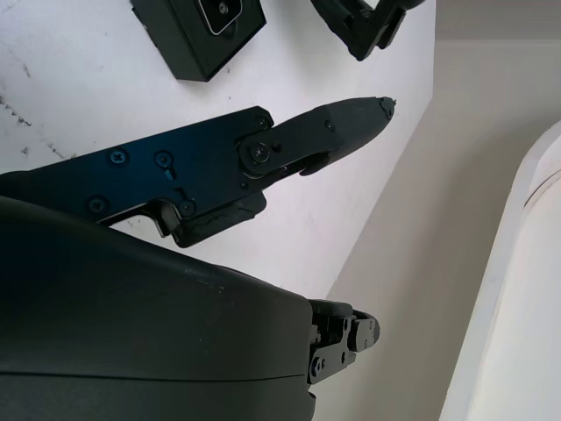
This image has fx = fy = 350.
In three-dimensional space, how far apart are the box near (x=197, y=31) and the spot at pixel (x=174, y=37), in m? Best guess: 0.017 m.
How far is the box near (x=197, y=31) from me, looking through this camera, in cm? I'd estimate 24.4 cm.
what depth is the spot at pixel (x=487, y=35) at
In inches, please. Close to 45.2 in.
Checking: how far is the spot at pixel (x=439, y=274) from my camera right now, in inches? I'd say 37.3 in.
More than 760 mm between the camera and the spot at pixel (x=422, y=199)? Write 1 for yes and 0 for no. 1
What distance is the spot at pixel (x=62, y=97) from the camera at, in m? Close to 0.224 m.
